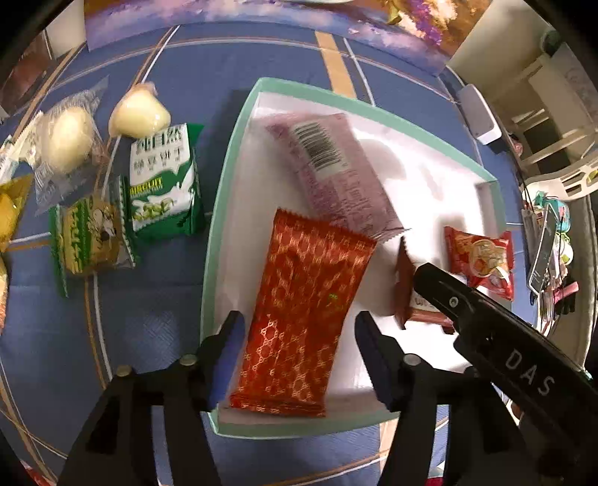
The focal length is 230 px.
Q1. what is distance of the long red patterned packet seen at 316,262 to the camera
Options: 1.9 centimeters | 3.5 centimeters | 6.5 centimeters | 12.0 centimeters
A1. 12.0 centimeters

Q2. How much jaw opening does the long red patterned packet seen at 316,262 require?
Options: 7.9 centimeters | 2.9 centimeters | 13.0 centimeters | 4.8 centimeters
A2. 4.8 centimeters

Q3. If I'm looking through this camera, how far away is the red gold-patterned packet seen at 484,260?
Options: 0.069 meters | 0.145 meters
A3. 0.145 meters

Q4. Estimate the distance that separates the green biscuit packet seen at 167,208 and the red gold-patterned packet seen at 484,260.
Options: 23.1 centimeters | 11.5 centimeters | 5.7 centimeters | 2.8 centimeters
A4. 23.1 centimeters

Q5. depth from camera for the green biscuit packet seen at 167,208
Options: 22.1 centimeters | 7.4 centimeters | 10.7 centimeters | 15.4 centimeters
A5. 10.7 centimeters

